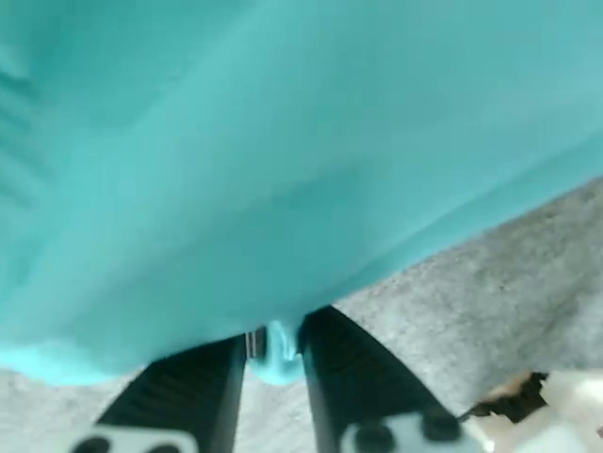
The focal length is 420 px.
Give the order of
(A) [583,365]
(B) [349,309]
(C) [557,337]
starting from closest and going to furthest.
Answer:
(B) [349,309] → (C) [557,337] → (A) [583,365]

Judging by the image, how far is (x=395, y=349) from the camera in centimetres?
16.4

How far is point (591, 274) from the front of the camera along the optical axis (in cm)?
17.3

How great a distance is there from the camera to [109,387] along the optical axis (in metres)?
0.128

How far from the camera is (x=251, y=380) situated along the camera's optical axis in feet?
0.483

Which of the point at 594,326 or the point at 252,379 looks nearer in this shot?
the point at 252,379

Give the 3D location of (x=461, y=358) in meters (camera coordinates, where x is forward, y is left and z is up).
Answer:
(0.182, -0.069, -0.056)

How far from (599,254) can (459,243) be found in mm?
75

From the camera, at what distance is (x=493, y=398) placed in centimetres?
22.2

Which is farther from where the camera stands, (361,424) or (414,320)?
(414,320)

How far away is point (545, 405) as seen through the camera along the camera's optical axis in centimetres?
21.8

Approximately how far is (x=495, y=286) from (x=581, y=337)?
85mm

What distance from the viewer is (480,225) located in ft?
0.418

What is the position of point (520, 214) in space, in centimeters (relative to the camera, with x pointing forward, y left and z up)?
(13.1, -6.8, 0.4)

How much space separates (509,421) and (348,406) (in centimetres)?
18.7

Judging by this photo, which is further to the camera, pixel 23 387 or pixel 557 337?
pixel 557 337

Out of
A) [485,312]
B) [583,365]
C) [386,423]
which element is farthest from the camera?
[583,365]

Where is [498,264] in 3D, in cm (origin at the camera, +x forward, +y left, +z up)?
(15.0, -7.0, -1.3)

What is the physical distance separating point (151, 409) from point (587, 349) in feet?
0.712

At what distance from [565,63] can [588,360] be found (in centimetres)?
17.6

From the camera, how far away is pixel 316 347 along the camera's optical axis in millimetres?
105

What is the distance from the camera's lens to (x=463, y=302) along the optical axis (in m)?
0.158
